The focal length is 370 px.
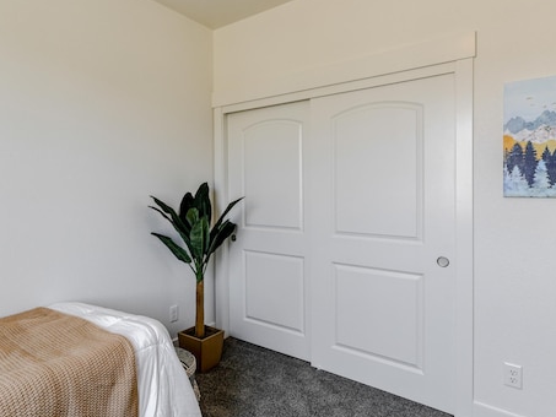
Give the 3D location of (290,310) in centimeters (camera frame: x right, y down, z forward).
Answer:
(8, 73, 272)

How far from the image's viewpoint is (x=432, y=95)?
6.77 ft

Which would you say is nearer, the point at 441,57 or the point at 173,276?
the point at 441,57

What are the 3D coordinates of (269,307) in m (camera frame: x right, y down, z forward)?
(-0.07, 0.73, 2.81)

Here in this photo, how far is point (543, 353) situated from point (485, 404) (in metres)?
0.38

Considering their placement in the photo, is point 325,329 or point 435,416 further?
point 325,329

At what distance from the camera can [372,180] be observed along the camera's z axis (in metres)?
2.29

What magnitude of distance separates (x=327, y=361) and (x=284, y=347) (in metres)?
0.36

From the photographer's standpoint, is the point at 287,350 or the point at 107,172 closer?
the point at 107,172

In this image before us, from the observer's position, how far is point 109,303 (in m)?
2.21

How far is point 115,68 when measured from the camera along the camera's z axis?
2.21 meters

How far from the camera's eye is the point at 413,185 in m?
2.16

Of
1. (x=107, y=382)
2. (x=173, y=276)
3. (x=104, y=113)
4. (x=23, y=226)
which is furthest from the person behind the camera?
(x=173, y=276)

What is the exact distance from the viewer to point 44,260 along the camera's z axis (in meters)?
1.89

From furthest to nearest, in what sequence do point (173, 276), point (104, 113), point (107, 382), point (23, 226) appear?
point (173, 276) > point (104, 113) > point (23, 226) > point (107, 382)

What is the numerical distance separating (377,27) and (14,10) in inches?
76.5

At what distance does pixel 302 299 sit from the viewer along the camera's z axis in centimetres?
266

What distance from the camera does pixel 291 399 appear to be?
2167 mm

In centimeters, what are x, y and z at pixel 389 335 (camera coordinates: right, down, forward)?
(64, 74, 228)

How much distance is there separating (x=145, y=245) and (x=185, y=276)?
0.46 m

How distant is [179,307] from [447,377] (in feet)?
5.65

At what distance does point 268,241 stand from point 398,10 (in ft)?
5.49

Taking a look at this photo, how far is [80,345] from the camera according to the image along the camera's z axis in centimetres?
140
